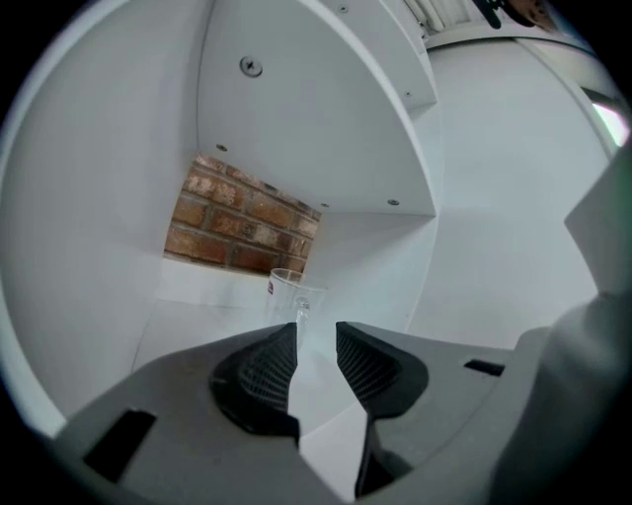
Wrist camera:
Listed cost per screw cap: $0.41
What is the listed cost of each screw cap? $0.41
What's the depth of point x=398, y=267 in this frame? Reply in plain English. Roughly 18.4 centimetres from the viewpoint.
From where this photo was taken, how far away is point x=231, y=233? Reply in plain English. Around 29.5 centimetres.
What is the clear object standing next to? It is standing next to the white inner side panel of the cabinet, in front of the brick wall.
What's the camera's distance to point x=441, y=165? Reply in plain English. Point x=441, y=165 sits about 16.4 centimetres away.
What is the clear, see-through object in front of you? A drinking glass
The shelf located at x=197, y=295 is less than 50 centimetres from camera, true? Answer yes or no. Yes.
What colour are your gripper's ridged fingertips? Black
